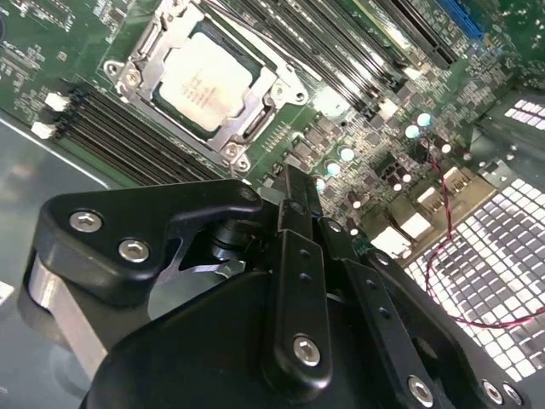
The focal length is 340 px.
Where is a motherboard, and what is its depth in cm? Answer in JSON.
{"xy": [364, 94], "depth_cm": 19.9}
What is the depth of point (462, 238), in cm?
19.5
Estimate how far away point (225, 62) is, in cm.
18.6
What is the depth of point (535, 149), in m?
0.174
